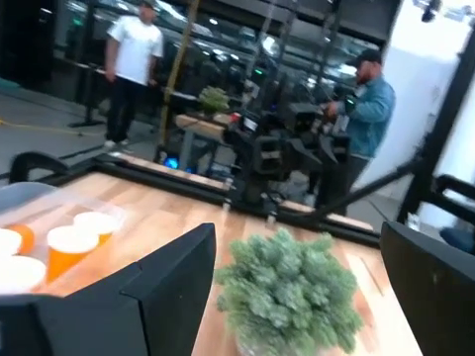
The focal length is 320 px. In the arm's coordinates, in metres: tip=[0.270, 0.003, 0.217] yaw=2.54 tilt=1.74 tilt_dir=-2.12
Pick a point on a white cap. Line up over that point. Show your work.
White cap: pixel (11, 275)
Where the gripper would land: below the picture
Gap right in the picture ≈ -0.198 m
Gap up in the picture ≈ 0.144 m
Picture right, in the arm's axes = (cos(yaw), sin(yaw)) = (cos(2.54), sin(2.54)) = (-0.824, 0.566)
Picture up, in the arm's axes = (-sin(yaw), cos(yaw)) = (-0.566, -0.824)
Move = gap right × picture right + gap up × picture up = -0.198 × (-0.824, 0.566) + 0.144 × (-0.566, -0.824) = (0.082, -0.231) m
Goal = tip + move = (0.270, 0.003) + (0.082, -0.231) = (0.352, -0.228) m
Distance to move = √(0.082² + (-0.231)²) = 0.245 m
Lined up already (within 0.02 m)? 0.245 ≥ 0.02, so no
